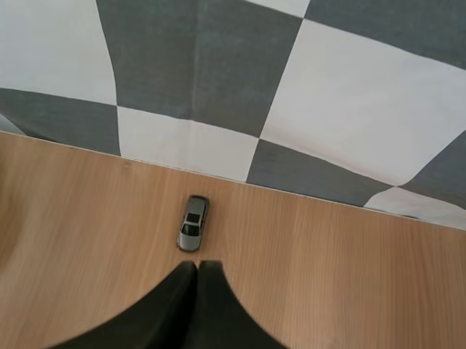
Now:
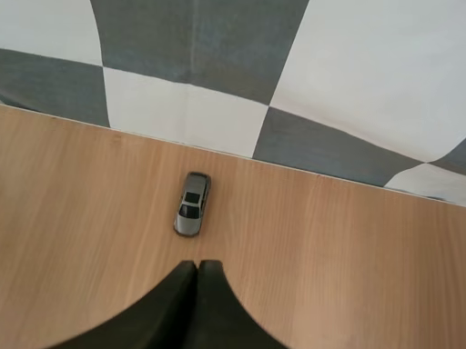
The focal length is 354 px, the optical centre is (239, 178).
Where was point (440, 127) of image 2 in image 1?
[402, 157]
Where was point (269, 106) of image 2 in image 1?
[260, 139]
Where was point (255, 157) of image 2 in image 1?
[248, 181]
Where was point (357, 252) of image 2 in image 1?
[339, 265]
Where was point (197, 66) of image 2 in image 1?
[198, 106]
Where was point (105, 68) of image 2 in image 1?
[118, 107]
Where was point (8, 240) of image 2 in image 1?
[32, 255]
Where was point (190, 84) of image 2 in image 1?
[192, 120]
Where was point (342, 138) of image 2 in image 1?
[323, 165]
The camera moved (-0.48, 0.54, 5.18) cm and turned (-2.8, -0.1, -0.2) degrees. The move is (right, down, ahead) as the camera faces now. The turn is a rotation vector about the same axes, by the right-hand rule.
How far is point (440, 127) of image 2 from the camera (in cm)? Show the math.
In image 1: (402, 157)
Lens distortion: small
Without the rotation = (402, 157) rotated by (2.8, 0.1, 0.2) degrees = (404, 140)
Parallax in x = 404 - 440 = -36 px
Pixels from centre = 404 - 239 = 165 px
Depth = (focal length * move right - pixels from centre * move ahead) / parallax = (354 * (-0.48) - 165 * 5.18) / (-36) = (-169.92 - 854.7) / (-36) = -1024.62 / (-36) = 28.5 cm
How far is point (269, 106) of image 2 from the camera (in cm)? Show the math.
In image 1: (260, 139)
Lens distortion: small
Without the rotation = (260, 139) rotated by (2.8, 0.1, 0.2) degrees = (261, 121)
Parallax in y = 121 - 106 = 15 px
Pixels from centre = 121 - 178 = -57 px
Depth = (focal length * move down - pixels from centre * move ahead) / parallax = (354 * 0.54 - (-57) * 5.18) / 15 = (191.16 - (-295.26)) / 15 = 486.42 / 15 = 32.4 cm
